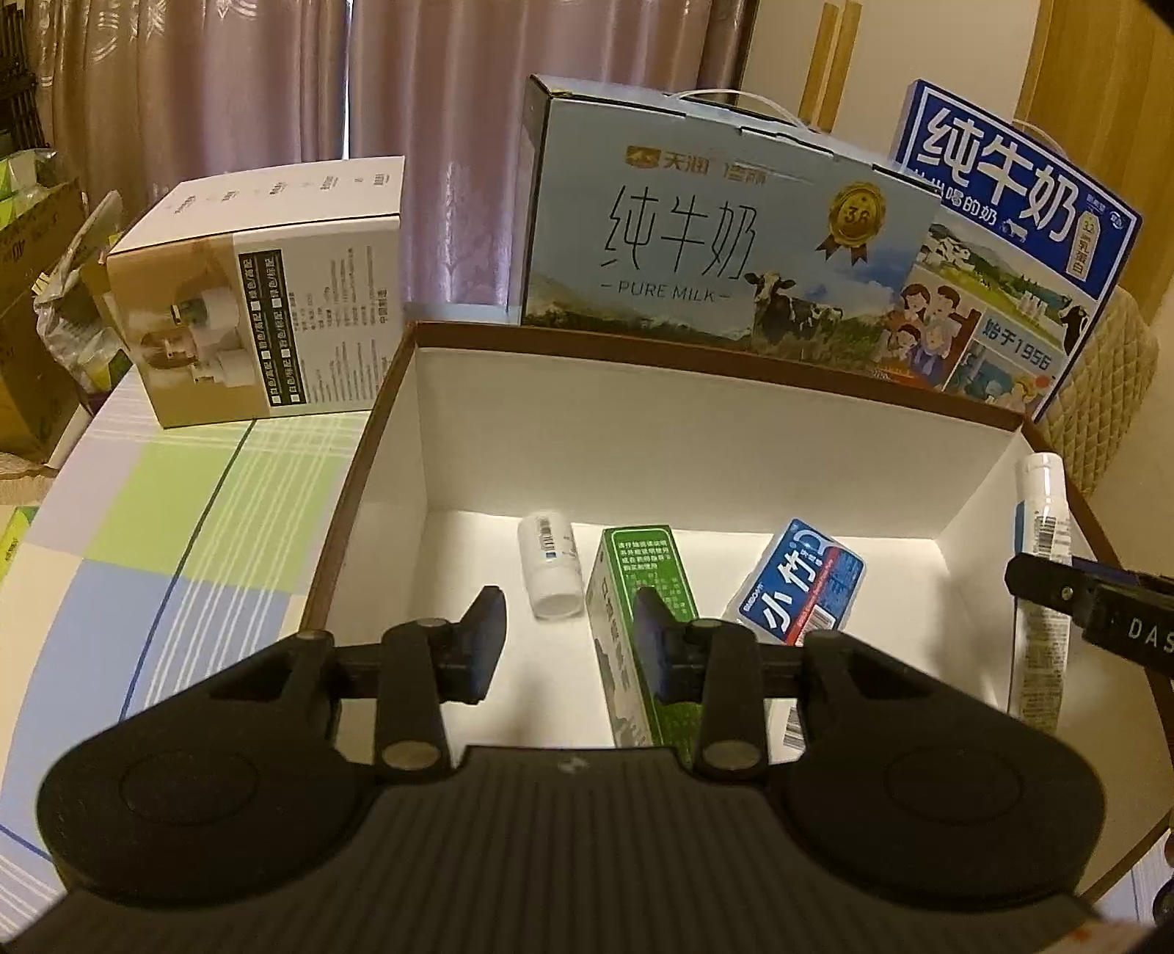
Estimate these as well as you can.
If the small blue packet at column 805, row 581 stays put and the small white bottle at column 552, row 574 is nudged so they separate, which way is the small white bottle at column 552, row 574 nudged, left or right, as the camera sees it? Format: JSON Answer: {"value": "left"}
After rotating the image 180 degrees, is the small white bottle at column 552, row 574 on the left or right of the small blue packet at column 805, row 581? Format: JSON Answer: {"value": "right"}
